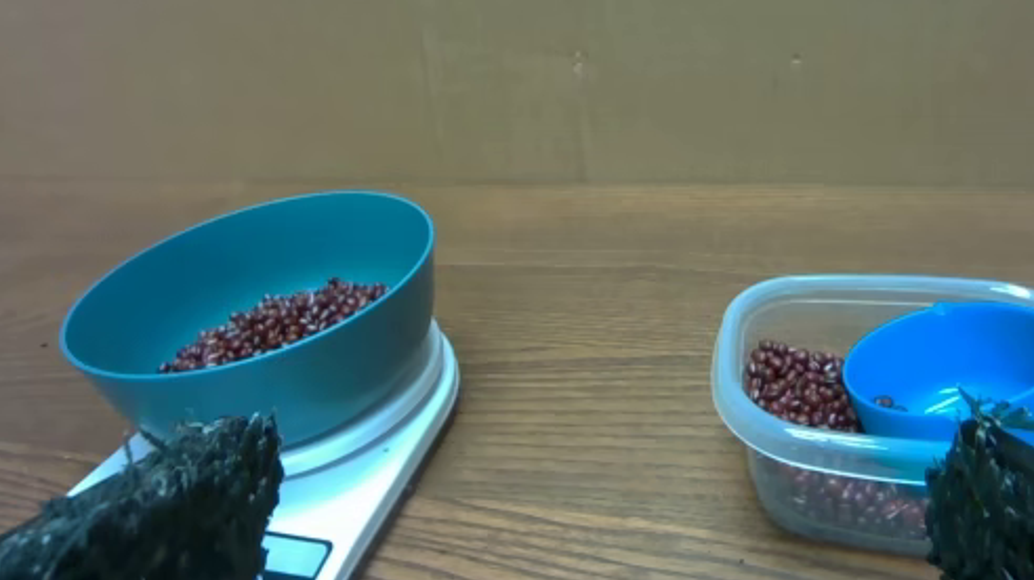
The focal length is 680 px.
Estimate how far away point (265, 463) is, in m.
0.09
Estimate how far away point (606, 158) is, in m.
0.64
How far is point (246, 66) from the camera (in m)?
0.68
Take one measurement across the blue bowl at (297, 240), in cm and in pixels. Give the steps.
Physical size ≈ 16.1 cm
Edges: (66, 318), (429, 318)
Size in pixels = 429 − 66 = 363 px
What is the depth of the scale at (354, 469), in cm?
31.0
